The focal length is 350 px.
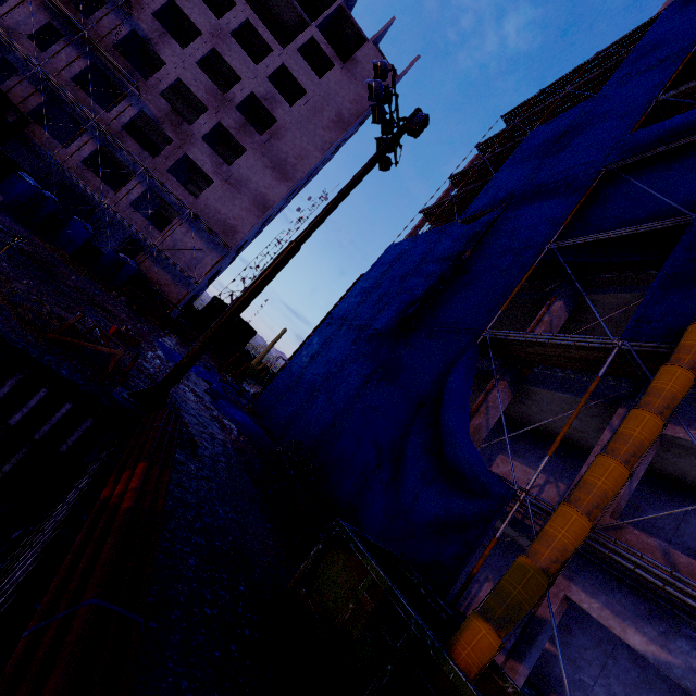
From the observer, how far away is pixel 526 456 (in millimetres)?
13875

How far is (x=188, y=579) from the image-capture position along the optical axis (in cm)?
456

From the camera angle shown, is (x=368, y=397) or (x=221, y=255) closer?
(x=368, y=397)

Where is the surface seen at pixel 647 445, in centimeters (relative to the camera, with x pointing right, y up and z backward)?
(452, -147, -525)

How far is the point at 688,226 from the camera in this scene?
8.30 metres

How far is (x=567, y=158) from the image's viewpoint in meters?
15.4

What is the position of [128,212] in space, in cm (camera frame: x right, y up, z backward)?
(-1711, 1057, -2717)

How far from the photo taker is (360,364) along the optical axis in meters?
16.2

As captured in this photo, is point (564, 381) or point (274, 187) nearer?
point (564, 381)

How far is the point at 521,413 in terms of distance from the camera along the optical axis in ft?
44.1

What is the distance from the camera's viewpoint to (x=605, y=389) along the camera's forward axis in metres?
13.4

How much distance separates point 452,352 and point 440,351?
60cm

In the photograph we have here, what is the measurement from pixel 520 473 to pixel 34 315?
16.5m

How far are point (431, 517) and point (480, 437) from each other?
441cm

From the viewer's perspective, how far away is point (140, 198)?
29297 mm

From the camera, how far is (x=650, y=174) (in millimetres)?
11305

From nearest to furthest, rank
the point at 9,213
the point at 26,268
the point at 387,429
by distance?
the point at 387,429 < the point at 26,268 < the point at 9,213

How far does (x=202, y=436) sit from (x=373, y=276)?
17.3 meters

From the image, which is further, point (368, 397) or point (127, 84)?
point (127, 84)

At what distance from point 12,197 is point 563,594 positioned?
3123cm

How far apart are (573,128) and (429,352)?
14.3 meters

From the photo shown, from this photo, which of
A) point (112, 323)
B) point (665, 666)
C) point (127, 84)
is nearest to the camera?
point (665, 666)

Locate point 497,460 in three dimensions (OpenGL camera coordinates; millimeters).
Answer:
(6308, -4748, -14680)
